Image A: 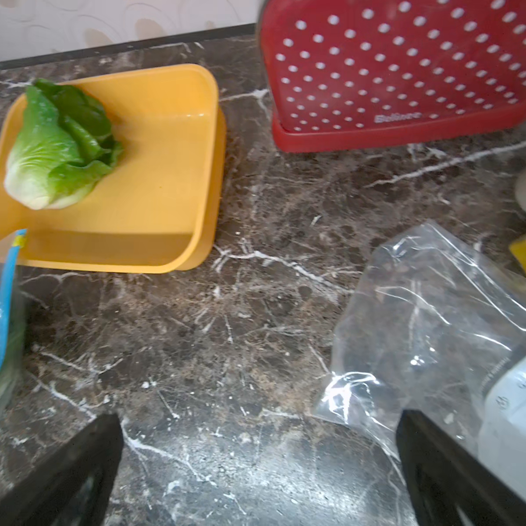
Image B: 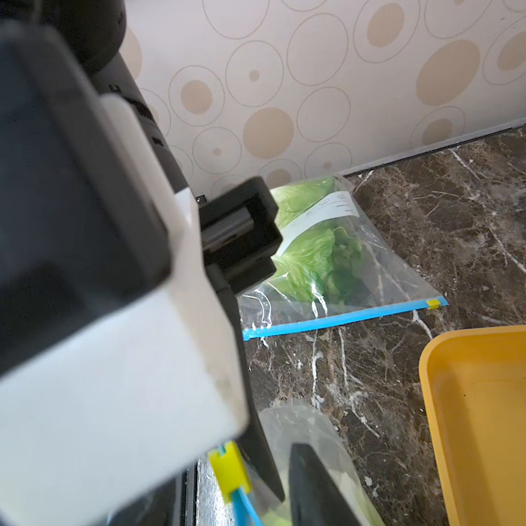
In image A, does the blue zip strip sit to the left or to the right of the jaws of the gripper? left
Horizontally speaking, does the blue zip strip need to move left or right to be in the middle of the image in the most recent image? left
